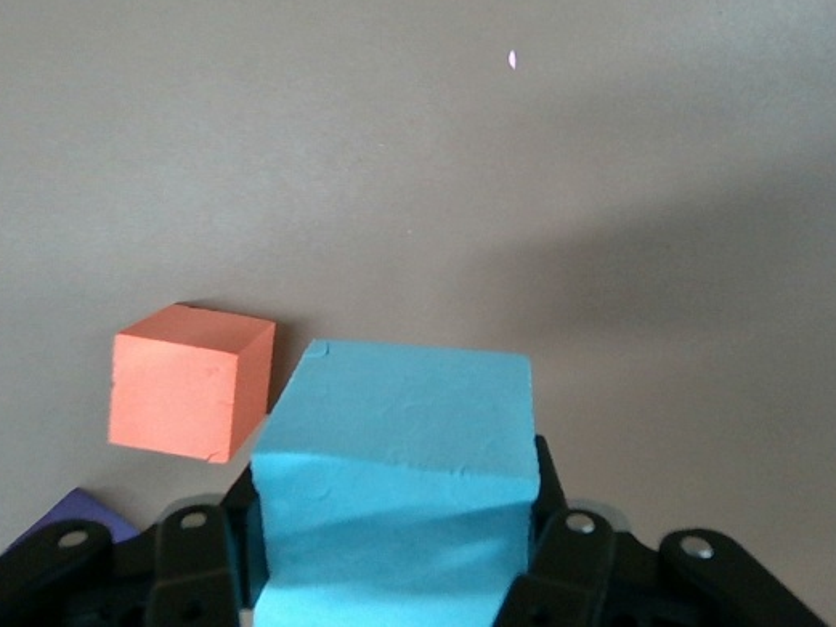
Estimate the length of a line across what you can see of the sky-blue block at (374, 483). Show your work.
Physical size ≈ 5.8 cm
Opposite edges: (255, 483), (538, 483)
Apparent size = 538 - 255 = 283 px
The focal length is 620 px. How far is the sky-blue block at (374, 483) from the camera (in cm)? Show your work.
Depth = focal length * physical size / apparent size = 620 * 5.8 / 283 = 12.7 cm
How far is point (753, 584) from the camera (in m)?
0.10
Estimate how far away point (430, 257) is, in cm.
35.1
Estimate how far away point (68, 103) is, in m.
0.34
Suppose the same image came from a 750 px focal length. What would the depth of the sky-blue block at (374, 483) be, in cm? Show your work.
Depth = focal length * physical size / apparent size = 750 * 5.8 / 283 = 15.4 cm
